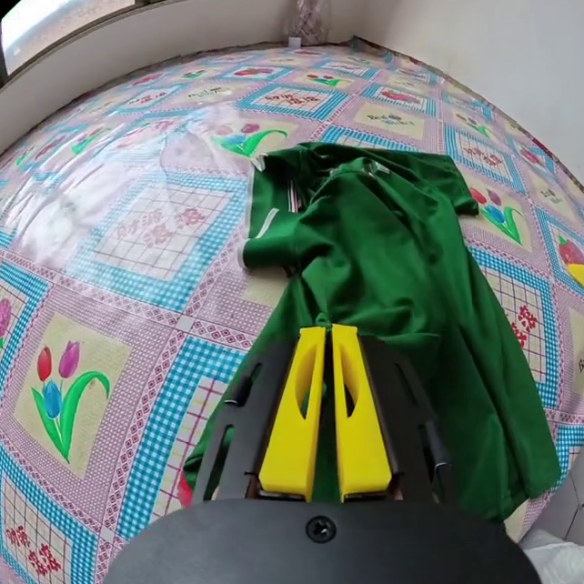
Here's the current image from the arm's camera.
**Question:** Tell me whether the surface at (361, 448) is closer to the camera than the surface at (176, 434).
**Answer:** yes

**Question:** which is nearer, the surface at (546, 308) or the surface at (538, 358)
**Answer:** The nearer one is the surface at (538, 358).

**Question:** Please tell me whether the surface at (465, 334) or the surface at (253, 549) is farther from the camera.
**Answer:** The surface at (465, 334).

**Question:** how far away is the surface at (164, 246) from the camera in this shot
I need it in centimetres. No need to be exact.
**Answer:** Looks like 31cm.

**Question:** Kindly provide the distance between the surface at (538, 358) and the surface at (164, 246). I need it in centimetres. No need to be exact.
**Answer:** Around 52cm, point to point.

